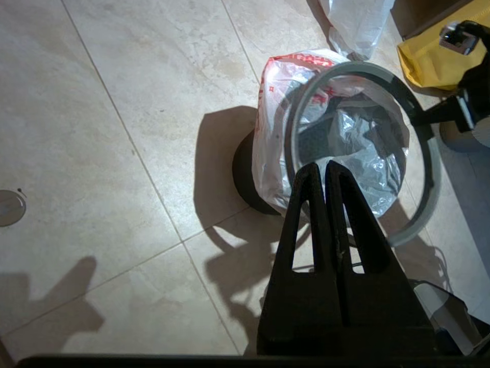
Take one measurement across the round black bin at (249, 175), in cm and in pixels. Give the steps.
True span: about 15.6 cm
Edges: (239, 143), (261, 213)
Apparent span = sqrt((261 - 239)^2 + (213 - 143)^2) = 73 px
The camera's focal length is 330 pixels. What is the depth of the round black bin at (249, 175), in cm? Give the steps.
Distance from the camera = focal length * true span / apparent span = 330 * 15.6 / 73 = 70.5 cm
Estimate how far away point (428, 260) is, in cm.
95.2
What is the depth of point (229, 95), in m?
0.738
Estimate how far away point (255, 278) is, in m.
0.709
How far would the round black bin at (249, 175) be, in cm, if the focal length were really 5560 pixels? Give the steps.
Distance from the camera = focal length * true span / apparent span = 5560 * 15.6 / 73 = 1188.2 cm
